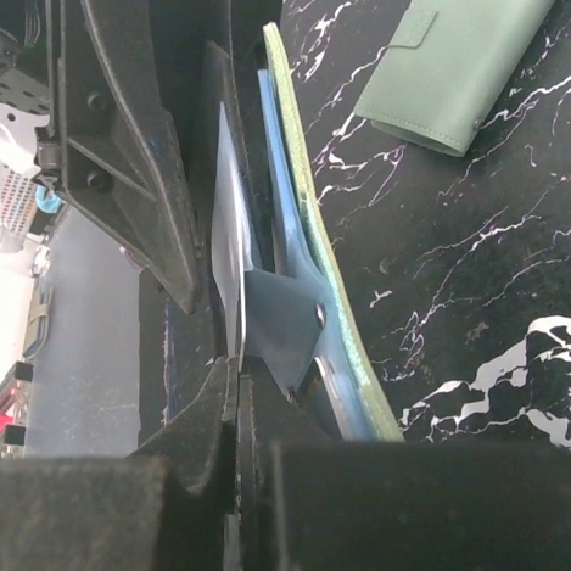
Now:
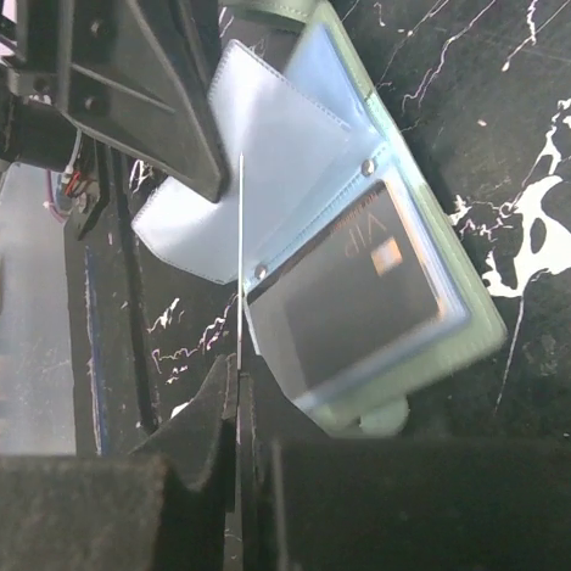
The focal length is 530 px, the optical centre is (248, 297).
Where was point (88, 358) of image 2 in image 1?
[162, 406]
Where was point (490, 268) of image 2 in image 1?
out of view
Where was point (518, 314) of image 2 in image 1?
out of view
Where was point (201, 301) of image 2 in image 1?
hidden
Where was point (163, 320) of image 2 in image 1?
hidden
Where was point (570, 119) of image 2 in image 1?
out of view
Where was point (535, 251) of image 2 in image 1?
out of view
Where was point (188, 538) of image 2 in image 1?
on the gripper
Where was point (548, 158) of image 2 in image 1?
out of view
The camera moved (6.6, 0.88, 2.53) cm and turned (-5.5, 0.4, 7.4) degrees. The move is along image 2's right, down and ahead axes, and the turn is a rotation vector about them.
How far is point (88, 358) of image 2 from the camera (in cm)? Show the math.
Match in image 1: (162, 406)
Lens distortion: small
Corrected for the turn = (162, 406) rotated by (5.5, -0.4, -7.4) degrees = (171, 364)
Parallax in x = 171 - 88 = 83 px
Pixels from centre = 171 - 248 = -77 px
Depth = (focal length × move right - pixels from centre × move ahead) / parallax = (530 × 6.6 - (-77) × 2.53) / 83 = (3498 - (-194.81)) / 83 = 3692.81 / 83 = 44.5 cm
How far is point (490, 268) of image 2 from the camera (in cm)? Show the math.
Match in image 1: out of view, so can't triangulate
Estimated depth ≈ 15.9 cm
